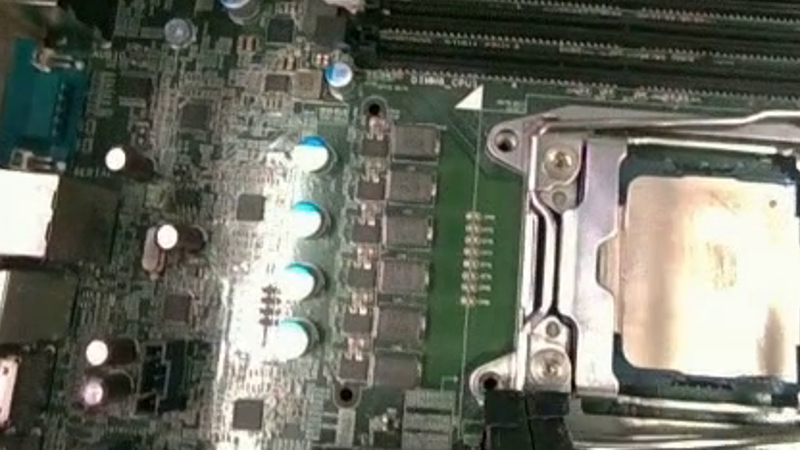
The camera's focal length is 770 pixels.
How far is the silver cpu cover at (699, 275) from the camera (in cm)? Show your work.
Real size ~ 7.4 cm
Endpoints: (698, 448), (701, 119)
Size in pixels = sqrt((701 - 698)**2 + (448 - 119)**2) = 329 px
Depth = focal length * real size / size in pixels = 770 * 7.4 / 329 = 17.3 cm
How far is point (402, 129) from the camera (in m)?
0.178
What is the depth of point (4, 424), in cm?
15.4
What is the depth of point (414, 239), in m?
0.175
